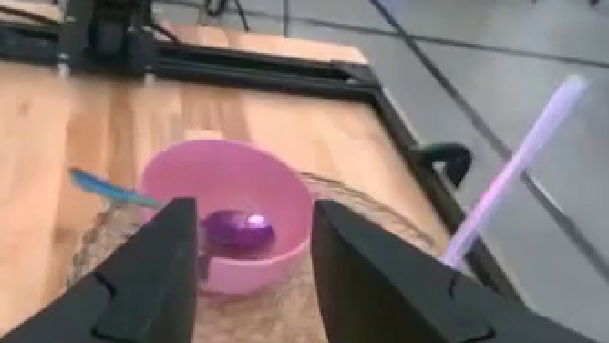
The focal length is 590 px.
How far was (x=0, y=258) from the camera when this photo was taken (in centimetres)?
45.5

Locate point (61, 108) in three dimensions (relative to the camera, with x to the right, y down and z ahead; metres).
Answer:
(-0.276, -0.070, 0.634)

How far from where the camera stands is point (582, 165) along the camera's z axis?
9.676 ft

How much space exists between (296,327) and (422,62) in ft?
10.00

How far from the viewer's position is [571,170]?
288.5cm

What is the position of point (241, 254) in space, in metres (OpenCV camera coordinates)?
(-0.057, 0.073, 0.528)

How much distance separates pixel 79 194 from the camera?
541mm

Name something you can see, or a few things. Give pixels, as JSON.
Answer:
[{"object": "blue spoon", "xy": [99, 185]}]

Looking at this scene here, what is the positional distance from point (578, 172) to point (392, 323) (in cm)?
305.8

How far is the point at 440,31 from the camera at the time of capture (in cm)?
385.2

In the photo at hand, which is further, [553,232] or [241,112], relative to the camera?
[553,232]

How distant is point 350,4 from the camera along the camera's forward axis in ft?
12.55

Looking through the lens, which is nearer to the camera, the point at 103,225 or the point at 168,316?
the point at 168,316

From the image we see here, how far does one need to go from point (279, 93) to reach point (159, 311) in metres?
0.75

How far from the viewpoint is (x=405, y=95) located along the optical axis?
118.86 inches

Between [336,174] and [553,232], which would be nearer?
[336,174]

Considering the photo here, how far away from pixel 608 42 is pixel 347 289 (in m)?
5.04

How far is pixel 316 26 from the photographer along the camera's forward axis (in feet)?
11.07
